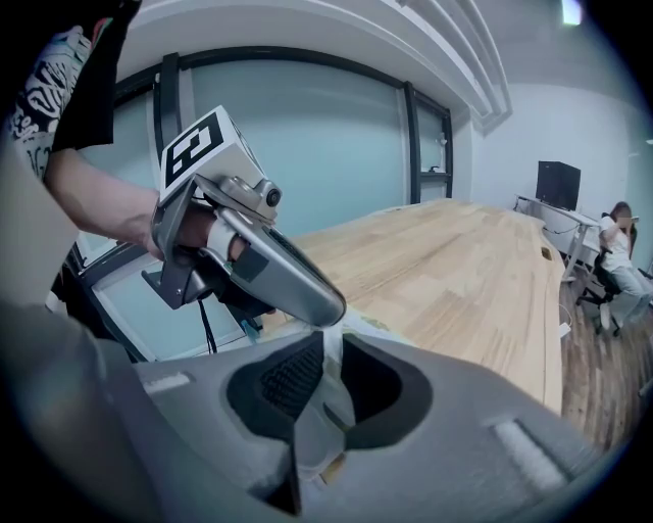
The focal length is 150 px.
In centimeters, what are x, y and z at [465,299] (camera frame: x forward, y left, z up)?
(19.5, -21.9, -6.9)

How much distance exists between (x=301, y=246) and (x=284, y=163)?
622 mm

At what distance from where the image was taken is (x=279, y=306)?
0.093 meters

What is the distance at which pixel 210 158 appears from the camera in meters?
0.068

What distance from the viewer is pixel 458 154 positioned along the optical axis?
56.62 inches

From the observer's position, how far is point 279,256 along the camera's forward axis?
8.6 centimetres

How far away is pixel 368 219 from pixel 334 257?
377 millimetres

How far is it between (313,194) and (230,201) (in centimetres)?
94.5

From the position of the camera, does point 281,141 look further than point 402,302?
Yes

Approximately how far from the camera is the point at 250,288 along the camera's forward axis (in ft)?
0.283

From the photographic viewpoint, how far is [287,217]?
3.038 feet

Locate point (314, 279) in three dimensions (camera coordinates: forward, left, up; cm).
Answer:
(9.8, 0.9, -1.5)

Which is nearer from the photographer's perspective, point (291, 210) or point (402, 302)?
point (402, 302)

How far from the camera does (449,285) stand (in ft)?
0.760

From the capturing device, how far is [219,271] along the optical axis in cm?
12.1

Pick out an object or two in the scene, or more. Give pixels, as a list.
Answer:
- seated person (614, 251)
- white wet wipe (330, 409)

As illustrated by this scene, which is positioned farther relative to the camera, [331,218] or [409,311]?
[331,218]

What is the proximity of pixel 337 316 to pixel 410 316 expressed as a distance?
15.1 centimetres
